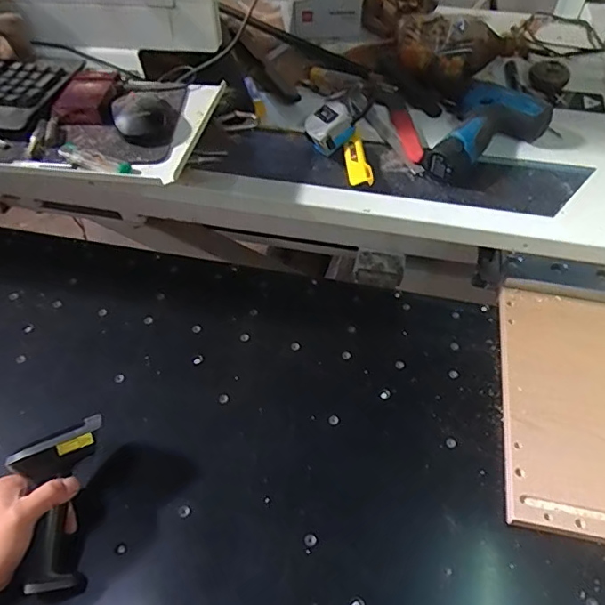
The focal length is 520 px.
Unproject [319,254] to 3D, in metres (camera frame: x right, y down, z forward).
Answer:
(0.054, -0.150, 1.613)

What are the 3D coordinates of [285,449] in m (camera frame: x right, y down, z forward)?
(-0.020, 0.172, 0.610)

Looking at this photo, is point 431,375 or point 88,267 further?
point 88,267

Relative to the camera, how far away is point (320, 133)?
0.714m

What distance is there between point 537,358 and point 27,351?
2.227 ft

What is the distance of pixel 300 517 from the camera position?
0.565 metres

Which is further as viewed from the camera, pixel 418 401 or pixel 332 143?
pixel 332 143

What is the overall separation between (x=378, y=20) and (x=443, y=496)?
0.815 metres

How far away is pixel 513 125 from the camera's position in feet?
2.387

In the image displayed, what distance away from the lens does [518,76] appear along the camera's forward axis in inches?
34.18

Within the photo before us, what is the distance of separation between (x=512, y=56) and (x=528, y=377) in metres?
0.568

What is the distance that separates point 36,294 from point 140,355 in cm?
21.8

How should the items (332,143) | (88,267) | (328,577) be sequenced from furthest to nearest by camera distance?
(88,267) → (332,143) → (328,577)

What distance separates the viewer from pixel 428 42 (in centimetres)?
82.5

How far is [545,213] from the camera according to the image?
2.191ft

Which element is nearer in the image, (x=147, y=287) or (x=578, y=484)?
(x=578, y=484)

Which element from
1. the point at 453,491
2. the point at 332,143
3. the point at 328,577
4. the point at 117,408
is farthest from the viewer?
the point at 332,143

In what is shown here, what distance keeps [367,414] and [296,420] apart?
8.8cm

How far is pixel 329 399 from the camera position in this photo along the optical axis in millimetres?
656

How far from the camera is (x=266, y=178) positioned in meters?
0.741

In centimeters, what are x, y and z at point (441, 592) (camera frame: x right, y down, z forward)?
(13.8, 28.7, 51.9)

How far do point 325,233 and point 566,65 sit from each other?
0.505m

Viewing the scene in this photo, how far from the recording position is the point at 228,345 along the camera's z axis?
714mm
